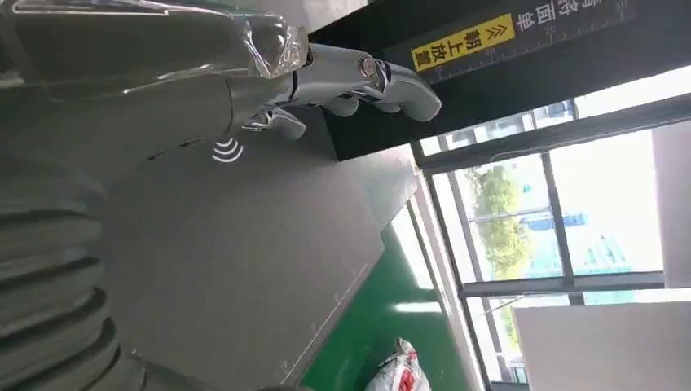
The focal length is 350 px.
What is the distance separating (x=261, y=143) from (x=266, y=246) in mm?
92

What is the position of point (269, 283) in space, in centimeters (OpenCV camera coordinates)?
(-6.7, 6.9, 28.3)

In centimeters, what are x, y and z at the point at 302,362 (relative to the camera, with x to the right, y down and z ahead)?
(-4.2, 14.4, 30.2)

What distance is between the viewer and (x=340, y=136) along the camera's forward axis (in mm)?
412

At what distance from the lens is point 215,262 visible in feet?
0.77

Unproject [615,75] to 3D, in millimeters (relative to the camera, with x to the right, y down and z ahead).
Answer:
(220, -102, 287)

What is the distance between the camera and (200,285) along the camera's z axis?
21.7 cm

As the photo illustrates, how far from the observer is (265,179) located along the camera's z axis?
1.002 feet

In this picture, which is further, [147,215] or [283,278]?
[283,278]

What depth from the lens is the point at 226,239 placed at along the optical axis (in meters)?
0.25

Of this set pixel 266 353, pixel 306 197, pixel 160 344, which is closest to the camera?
pixel 160 344

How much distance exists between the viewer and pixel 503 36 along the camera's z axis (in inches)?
12.18

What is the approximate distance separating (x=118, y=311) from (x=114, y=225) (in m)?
0.04

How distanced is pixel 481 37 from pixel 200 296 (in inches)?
12.39

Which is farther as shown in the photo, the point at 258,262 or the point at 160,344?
the point at 258,262

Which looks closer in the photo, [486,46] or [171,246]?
[171,246]

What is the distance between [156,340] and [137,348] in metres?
0.01

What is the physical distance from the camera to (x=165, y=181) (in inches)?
8.29

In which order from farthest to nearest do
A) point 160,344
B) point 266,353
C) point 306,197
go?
point 306,197, point 266,353, point 160,344

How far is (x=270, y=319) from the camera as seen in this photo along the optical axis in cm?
27.5

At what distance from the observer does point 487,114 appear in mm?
338

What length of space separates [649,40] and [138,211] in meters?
0.38

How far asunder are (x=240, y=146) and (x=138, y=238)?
0.12 meters
